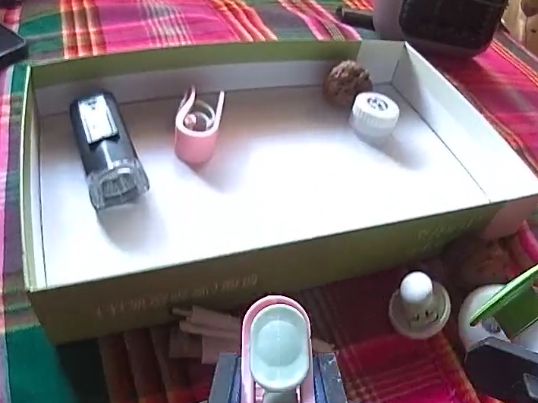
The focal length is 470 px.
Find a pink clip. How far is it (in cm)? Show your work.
Location: (277, 354)
Edge pixels: (241, 395), (313, 395)
Apparent span = 313 - 241 = 72 px
Real span ≈ 1.7 cm
Depth = focal length · real span / apparent span = 470 · 1.7 / 72 = 11.1 cm
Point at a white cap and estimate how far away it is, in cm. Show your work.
Location: (374, 115)
Edge pixels: (351, 110), (395, 125)
Apparent span = √((395 - 351)² + (125 - 110)²) = 46 px
Real span ≈ 2.7 cm
Depth = focal length · real span / apparent span = 470 · 2.7 / 46 = 27.6 cm
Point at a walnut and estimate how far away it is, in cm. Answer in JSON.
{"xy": [349, 77], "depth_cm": 26.3}
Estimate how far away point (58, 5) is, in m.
0.323
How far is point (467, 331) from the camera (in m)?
0.181
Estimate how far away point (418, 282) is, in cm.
16.9
